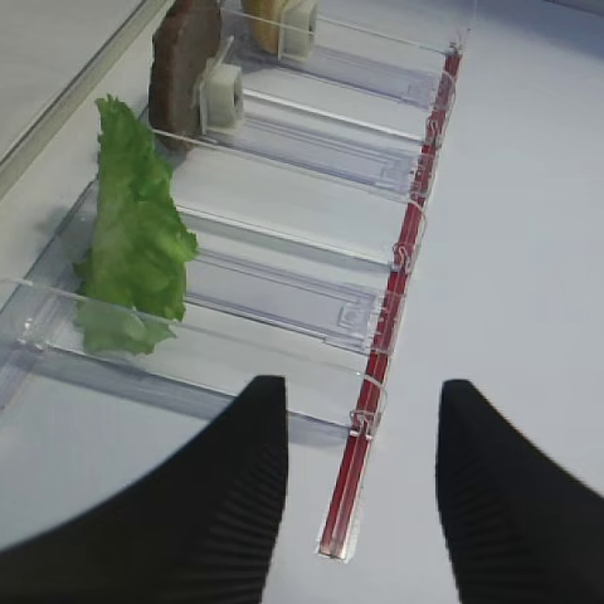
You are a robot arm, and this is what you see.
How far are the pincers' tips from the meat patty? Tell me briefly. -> Close to 26.6 cm.
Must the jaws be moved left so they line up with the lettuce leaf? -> Yep
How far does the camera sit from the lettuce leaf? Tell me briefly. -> Depth: 26.3 cm.
